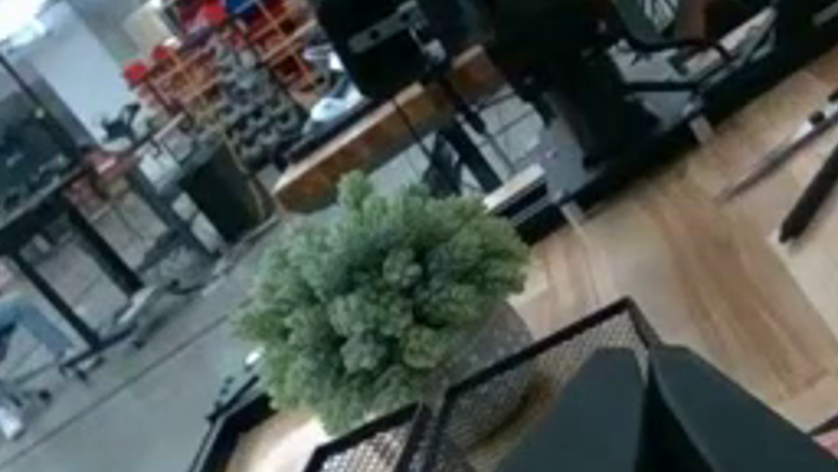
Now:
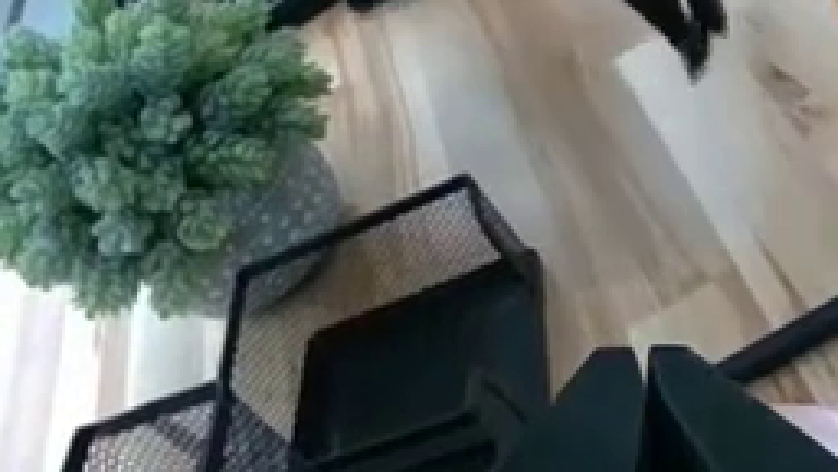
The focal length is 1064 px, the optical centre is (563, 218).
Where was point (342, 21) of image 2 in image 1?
[551, 244]
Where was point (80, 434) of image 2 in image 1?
[319, 452]
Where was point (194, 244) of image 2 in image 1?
[416, 362]
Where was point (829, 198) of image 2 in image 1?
out of view
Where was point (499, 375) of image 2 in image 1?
hidden
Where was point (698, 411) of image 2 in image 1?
on the gripper
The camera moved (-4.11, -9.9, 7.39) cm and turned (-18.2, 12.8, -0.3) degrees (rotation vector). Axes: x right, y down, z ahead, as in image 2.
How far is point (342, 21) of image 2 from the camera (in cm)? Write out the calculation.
Match in image 1: (551, 244)
Lens distortion: small
Corrected for the turn = (551, 244) rotated by (18.2, -12.8, 0.3) degrees = (301, -110)
Shift in y = -110 - 21 = -131 px
Pixels from centre = -110 - 218 = -328 px
Depth = (focal length * move down - pixels from centre * move ahead) / shift = (1064 * (-9.9) - (-328) * 7.39) / (-131) = (-10533.6 - (-2423.92)) / (-131) = -8109.68 / (-131) = 61.9 cm
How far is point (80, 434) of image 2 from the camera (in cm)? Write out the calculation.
Match in image 1: (319, 452)
Lens distortion: small
Corrected for the turn = (319, 452) rotated by (18.2, -12.8, 0.3) degrees = (56, 111)
Shift in y = 111 - 434 = -323 px
Pixels from centre = 111 - 218 = -107 px
Depth = (focal length * move down - pixels from centre * move ahead) / shift = (1064 * (-9.9) - (-107) * 7.39) / (-323) = (-10533.6 - (-790.73)) / (-323) = -9742.87 / (-323) = 30.2 cm
